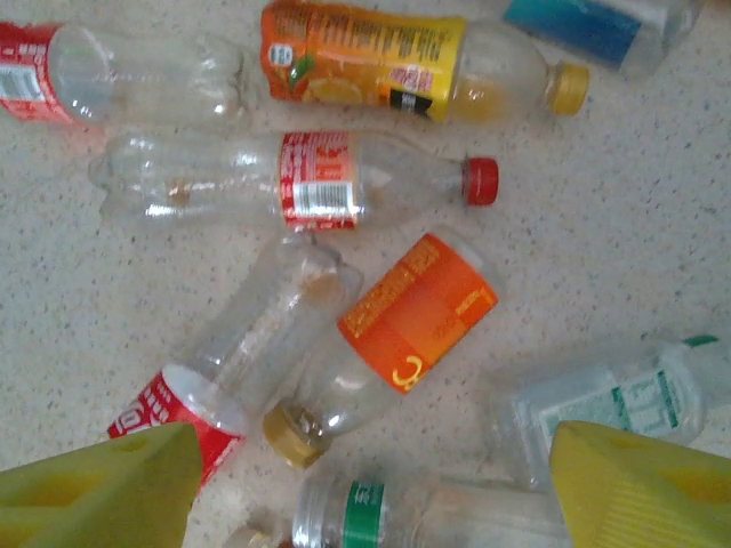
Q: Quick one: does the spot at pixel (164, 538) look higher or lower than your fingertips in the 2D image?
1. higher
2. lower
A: 2
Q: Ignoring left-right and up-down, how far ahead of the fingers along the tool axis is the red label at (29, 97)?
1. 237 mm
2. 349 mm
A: 1
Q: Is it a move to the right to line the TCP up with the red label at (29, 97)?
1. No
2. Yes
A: 1
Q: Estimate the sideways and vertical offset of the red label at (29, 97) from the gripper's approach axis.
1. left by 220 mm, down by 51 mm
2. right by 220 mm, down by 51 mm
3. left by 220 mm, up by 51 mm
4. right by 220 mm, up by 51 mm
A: 3
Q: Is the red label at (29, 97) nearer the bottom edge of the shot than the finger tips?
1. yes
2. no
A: 2
